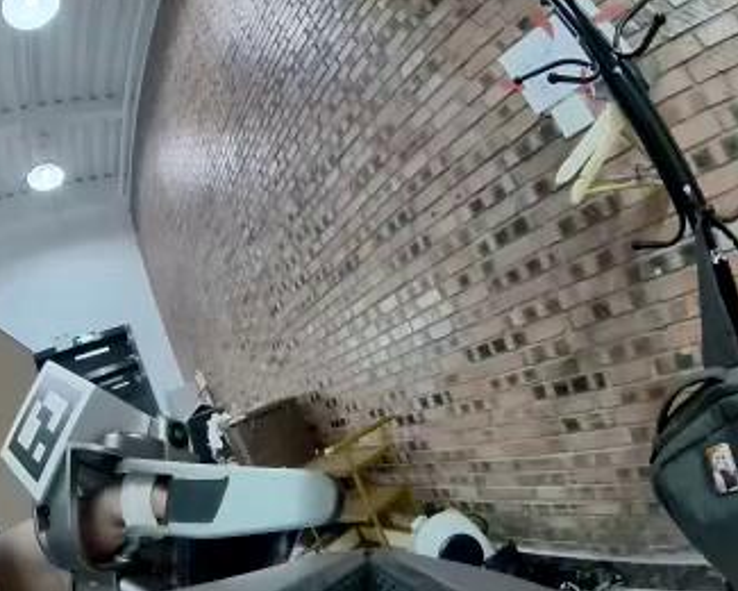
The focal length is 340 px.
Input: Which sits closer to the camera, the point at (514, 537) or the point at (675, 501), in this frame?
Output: the point at (675, 501)
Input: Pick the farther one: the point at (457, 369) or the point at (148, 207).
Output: the point at (148, 207)
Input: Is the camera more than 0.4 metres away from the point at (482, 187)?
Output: yes
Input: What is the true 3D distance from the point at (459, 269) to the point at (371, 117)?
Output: 0.692 metres
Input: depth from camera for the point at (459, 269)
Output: 1.141 metres
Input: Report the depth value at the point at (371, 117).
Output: 1.323 metres
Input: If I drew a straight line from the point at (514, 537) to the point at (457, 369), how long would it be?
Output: 0.734 metres
